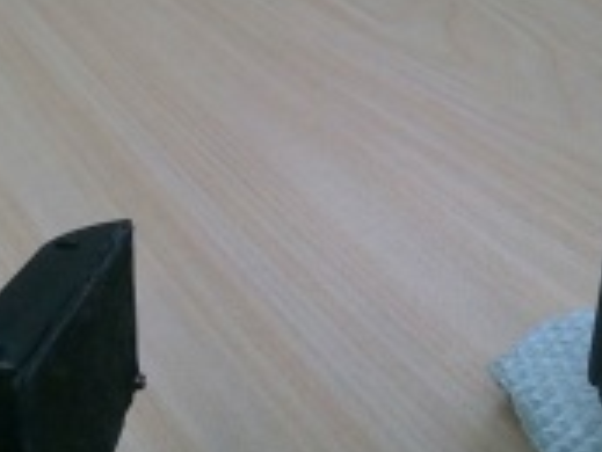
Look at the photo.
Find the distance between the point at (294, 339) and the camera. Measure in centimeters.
16.3 cm
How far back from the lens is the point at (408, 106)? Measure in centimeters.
21.2 cm
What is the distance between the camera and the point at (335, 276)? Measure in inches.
6.8 in
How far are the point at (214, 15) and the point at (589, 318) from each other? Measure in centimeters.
16.9 cm
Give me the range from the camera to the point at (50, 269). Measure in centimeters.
8.5 cm
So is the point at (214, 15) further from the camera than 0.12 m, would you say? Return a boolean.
true
